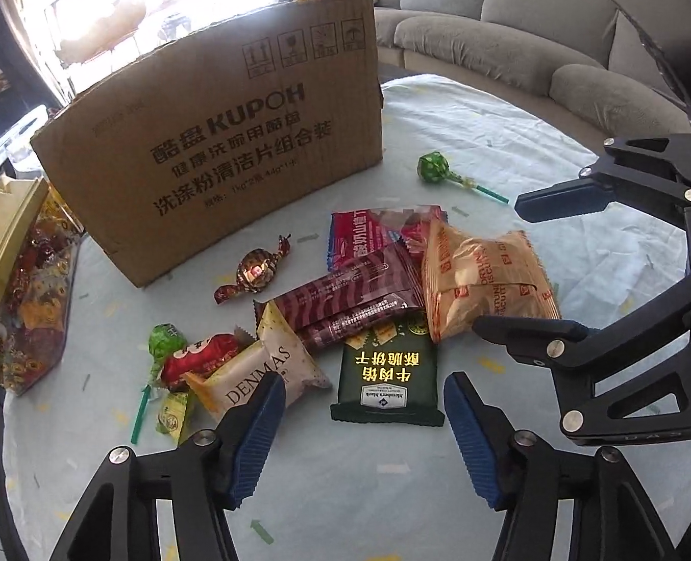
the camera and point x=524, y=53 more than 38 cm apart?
yes
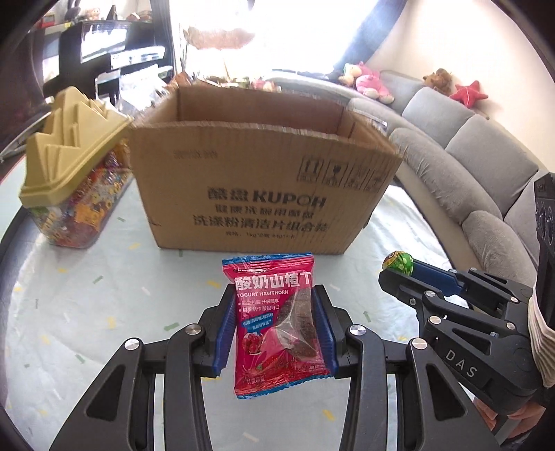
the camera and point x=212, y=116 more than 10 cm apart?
yes
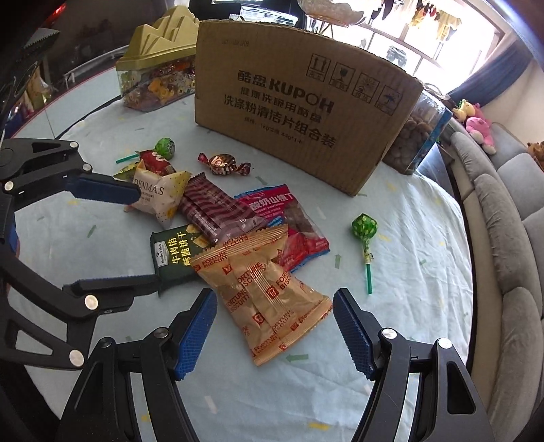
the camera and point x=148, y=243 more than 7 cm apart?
yes
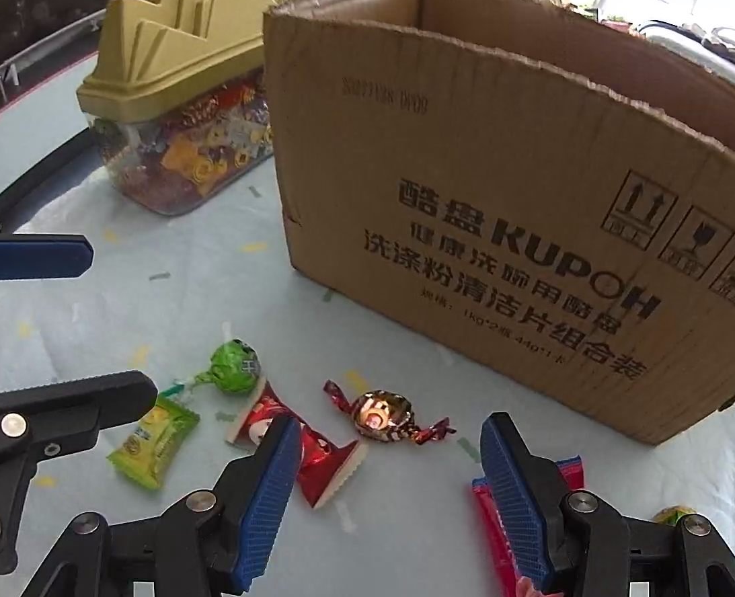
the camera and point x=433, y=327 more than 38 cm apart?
no
